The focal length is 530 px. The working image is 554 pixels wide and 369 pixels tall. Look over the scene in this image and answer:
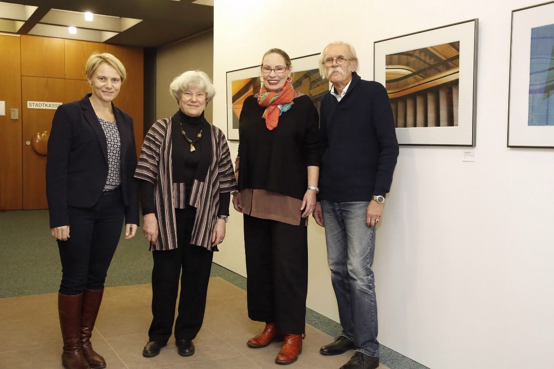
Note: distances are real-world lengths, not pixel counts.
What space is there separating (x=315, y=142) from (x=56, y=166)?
1393 millimetres

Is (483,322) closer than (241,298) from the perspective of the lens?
Yes

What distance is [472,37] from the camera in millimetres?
2707

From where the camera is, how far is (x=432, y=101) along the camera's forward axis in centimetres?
295

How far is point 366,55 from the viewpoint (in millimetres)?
3441

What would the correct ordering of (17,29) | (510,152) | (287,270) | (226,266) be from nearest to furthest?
(510,152) → (287,270) → (226,266) → (17,29)

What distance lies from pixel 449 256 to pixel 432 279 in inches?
7.5

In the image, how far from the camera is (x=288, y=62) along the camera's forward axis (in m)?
3.05

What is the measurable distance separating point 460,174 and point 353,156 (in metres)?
0.58

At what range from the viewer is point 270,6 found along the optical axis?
457 cm

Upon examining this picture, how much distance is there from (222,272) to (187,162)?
2.55 metres

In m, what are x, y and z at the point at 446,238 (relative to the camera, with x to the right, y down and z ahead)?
(0.93, 0.30, 2.93)

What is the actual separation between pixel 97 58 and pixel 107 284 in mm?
2568

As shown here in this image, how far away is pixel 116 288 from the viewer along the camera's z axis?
4.63 meters

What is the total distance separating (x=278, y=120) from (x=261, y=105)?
5.5 inches

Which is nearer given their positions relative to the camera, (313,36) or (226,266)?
(313,36)

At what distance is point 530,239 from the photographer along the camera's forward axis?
252cm

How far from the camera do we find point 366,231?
295cm

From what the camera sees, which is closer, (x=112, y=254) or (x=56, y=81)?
(x=112, y=254)

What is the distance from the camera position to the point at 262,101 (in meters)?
3.05

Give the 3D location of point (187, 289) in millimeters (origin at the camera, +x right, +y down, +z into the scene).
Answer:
(-527, 623, 3150)

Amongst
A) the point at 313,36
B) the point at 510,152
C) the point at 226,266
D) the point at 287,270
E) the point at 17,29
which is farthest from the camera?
the point at 17,29

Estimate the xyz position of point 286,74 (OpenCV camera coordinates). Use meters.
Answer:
(0.05, -0.63, 3.04)
